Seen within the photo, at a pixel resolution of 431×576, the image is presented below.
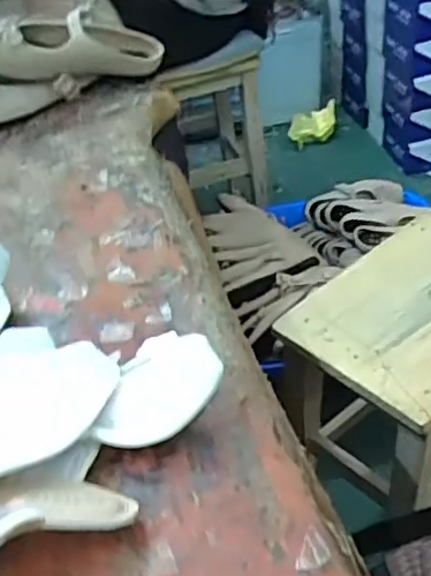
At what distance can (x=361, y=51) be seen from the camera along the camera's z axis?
6.961ft

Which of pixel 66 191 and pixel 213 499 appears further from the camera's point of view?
pixel 66 191

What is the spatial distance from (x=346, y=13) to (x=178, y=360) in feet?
6.421

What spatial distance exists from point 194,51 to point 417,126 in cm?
78.7

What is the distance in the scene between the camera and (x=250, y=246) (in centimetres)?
139.8

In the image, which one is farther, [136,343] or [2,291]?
[2,291]

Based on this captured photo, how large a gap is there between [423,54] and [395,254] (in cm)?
100.6

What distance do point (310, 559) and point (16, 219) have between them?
49.7 cm

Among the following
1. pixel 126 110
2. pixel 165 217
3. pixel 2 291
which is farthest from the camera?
pixel 126 110

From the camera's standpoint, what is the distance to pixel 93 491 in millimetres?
427

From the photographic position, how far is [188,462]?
0.461 m

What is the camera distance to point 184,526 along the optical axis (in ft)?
1.378

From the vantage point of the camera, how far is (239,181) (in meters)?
1.745

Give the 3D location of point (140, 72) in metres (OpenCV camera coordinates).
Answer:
(-0.098, -0.277, 0.897)

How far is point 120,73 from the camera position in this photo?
89.5cm

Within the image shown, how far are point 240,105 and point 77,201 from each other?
60.59 inches

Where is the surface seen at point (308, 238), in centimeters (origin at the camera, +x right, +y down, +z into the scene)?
(21.7, -11.2, 154.2)

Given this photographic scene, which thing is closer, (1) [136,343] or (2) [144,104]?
(1) [136,343]

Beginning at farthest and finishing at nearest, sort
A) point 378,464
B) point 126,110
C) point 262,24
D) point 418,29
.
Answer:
point 418,29
point 262,24
point 378,464
point 126,110

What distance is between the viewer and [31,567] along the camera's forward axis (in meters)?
0.409

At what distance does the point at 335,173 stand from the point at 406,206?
29.69 inches

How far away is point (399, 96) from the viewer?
1.886m

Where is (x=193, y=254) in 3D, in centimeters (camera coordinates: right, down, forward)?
(-2.1, -3.1, 63.3)
